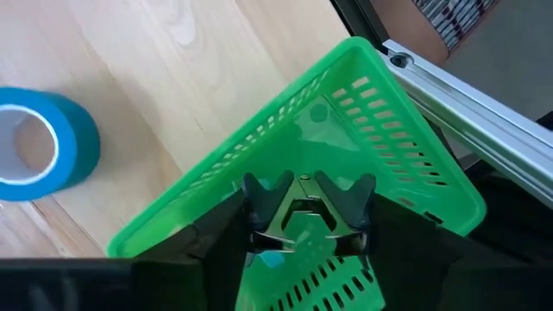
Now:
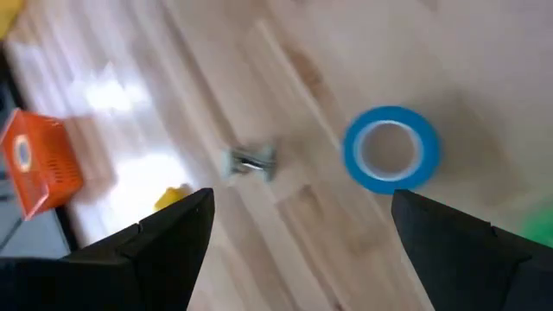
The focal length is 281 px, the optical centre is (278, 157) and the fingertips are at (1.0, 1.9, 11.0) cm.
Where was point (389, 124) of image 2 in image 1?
[12, 110]
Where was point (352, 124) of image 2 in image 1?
out of view
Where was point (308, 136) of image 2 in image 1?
out of view
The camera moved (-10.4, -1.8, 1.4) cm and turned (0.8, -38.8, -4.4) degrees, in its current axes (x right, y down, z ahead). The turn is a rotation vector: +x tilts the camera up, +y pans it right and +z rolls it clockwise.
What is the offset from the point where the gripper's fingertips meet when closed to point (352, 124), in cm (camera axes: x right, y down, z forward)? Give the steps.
In image 1: out of view, so can't triangulate
Estimated depth ≈ 20.2 cm
Right of the camera = (x − centre x) × depth / focal length = (352 − 278) × 20.2 / 281 = 5.3 cm
Down from the camera = (y − centre y) × depth / focal length = (124 − 157) × 20.2 / 281 = -2.4 cm
Offset = (right, down, depth) − fingertips = (5.3, -2.4, 20.2) − (1.0, 1.9, 11.0) = (4.3, -4.3, 9.2) cm
Between the fingers? no
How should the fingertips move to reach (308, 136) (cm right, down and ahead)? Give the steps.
In image 1: out of view, so can't triangulate
Estimated depth ≈ 24.6 cm
Right of the camera = (x − centre x) × depth / focal length = (308 − 278) × 24.6 / 281 = 2.6 cm
Down from the camera = (y − centre y) × depth / focal length = (136 − 157) × 24.6 / 281 = -1.8 cm
Offset = (right, down, depth) − fingertips = (2.6, -1.8, 24.6) − (1.0, 1.9, 11.0) = (1.6, -3.7, 13.6) cm
Between the fingers? no
